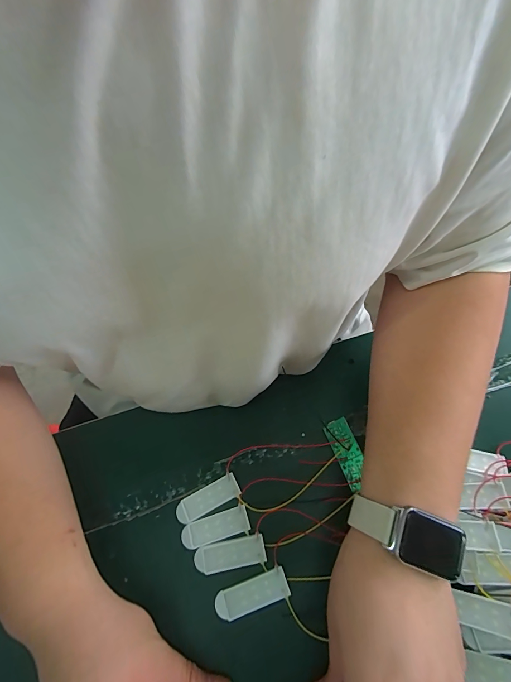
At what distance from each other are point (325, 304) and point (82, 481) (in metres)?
0.27

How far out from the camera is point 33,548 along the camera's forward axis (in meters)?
0.23

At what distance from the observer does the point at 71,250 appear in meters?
0.16

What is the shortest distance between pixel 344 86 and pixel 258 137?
1.37 inches

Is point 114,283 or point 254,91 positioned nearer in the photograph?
point 254,91

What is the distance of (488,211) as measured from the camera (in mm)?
200

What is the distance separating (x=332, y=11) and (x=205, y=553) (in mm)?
331

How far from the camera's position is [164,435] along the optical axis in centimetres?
32.5

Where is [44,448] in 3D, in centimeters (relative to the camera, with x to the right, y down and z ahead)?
(-18.5, 9.4, 28.8)

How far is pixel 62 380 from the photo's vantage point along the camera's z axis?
0.50 m

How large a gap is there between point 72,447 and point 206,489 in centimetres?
13.4

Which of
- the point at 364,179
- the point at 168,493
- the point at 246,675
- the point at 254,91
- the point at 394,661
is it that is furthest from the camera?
the point at 168,493

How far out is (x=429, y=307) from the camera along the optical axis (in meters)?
0.24

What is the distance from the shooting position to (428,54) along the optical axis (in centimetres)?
11.6

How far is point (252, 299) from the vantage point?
18.3cm

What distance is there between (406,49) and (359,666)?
0.938 ft

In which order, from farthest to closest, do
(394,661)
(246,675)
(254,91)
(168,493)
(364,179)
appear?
(168,493) > (246,675) > (394,661) > (364,179) > (254,91)

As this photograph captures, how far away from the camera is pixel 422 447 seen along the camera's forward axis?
215mm

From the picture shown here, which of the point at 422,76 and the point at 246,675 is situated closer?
the point at 422,76

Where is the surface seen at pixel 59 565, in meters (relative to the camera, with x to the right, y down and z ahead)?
(-0.136, 0.156, 0.229)

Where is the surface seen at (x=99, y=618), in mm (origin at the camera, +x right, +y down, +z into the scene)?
(-104, 185, 219)

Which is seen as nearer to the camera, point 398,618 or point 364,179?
point 364,179

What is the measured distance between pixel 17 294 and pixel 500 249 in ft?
0.99
